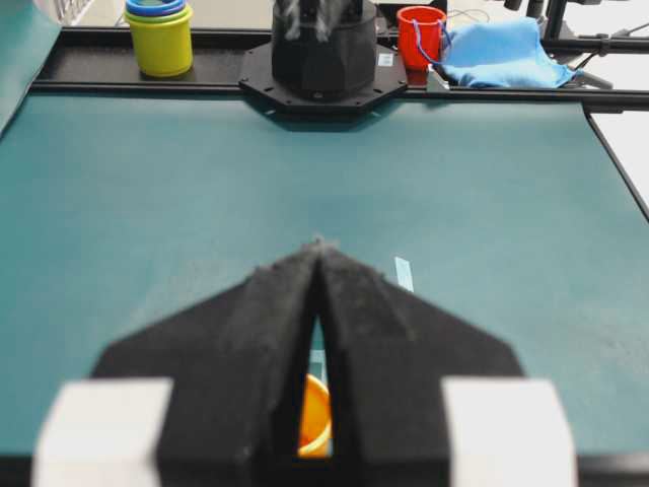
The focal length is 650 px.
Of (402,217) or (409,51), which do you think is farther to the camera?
(409,51)

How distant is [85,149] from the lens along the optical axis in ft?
2.181

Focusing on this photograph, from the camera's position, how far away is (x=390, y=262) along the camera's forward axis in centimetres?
53.3

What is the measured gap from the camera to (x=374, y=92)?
0.742 m

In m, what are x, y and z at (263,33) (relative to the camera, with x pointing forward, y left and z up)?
(0.890, 0.069, 0.283)

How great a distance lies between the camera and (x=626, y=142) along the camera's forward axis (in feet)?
2.313

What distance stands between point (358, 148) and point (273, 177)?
103mm

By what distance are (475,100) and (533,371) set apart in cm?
41.4

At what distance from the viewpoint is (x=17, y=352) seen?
45.0 cm

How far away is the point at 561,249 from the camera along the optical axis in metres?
0.552

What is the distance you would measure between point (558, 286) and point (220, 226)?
28.6cm

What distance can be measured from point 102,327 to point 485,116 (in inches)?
19.17

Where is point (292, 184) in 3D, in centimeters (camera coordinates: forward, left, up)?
(62.1, 1.9, 5.3)

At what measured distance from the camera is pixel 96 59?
85.1cm

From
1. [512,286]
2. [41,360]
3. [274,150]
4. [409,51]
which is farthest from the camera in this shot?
[409,51]

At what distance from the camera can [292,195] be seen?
0.607 m

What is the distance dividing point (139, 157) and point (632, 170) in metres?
0.503

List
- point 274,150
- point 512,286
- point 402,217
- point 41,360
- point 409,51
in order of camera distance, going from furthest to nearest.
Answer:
point 409,51 > point 274,150 > point 402,217 > point 512,286 > point 41,360

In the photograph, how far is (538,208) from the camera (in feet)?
1.963

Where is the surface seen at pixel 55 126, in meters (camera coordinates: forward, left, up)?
(0.701, 0.280, 0.123)

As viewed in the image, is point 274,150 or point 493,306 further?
point 274,150

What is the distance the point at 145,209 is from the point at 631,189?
1.524 ft

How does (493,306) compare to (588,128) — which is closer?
(493,306)
